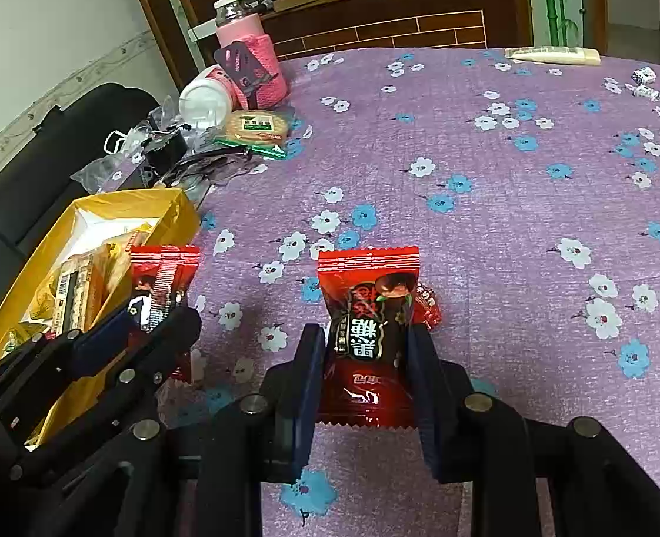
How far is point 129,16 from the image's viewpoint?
4.200ft

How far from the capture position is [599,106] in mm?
276

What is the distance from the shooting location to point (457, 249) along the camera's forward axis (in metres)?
0.224

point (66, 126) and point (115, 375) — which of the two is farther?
point (66, 126)

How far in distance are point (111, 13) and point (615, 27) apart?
4258mm

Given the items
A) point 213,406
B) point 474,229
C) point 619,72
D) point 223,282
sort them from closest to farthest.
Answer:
1. point 213,406
2. point 474,229
3. point 223,282
4. point 619,72

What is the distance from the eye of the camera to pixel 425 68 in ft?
1.400

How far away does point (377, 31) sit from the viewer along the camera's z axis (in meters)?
0.938

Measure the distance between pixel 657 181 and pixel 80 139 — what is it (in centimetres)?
155.9

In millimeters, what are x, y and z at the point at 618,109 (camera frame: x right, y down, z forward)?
(303, -163, 263)

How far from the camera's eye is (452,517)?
12.5 cm

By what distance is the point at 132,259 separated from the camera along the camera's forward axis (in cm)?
16.0

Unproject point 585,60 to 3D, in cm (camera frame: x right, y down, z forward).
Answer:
(34.1, -27.6, 33.6)

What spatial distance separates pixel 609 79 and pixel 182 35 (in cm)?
172.8

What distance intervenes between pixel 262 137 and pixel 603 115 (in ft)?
1.225

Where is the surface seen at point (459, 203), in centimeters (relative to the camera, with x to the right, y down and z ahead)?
(9.5, -4.8, 25.2)

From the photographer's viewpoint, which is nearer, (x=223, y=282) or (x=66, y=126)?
(x=223, y=282)

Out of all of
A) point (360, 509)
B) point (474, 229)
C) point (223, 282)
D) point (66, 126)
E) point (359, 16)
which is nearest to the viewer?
point (360, 509)

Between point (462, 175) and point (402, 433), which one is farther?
point (462, 175)

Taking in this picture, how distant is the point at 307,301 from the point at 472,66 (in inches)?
15.37

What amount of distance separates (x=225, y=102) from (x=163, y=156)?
136 millimetres

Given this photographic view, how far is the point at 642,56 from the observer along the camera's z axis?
66.07 inches

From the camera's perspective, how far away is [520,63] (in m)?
0.375
